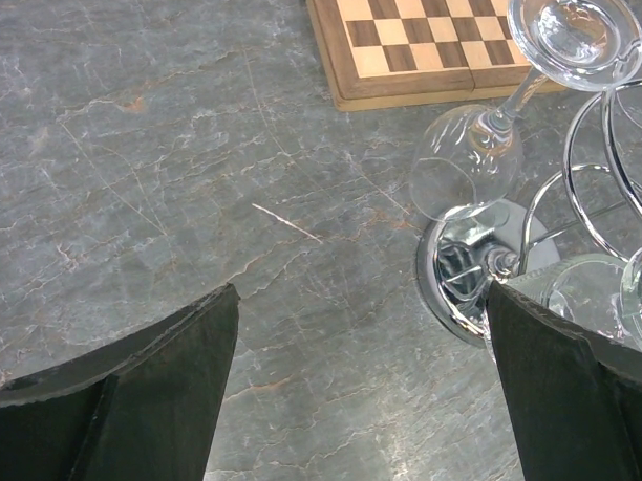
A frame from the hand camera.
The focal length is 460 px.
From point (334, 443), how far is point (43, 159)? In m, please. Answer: 0.325 m
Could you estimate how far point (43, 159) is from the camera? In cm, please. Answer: 38.6 cm
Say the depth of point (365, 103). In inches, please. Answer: 17.2 in
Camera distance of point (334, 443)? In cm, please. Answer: 36.1 cm
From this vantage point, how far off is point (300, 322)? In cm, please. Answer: 38.3 cm
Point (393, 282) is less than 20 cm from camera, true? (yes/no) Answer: No
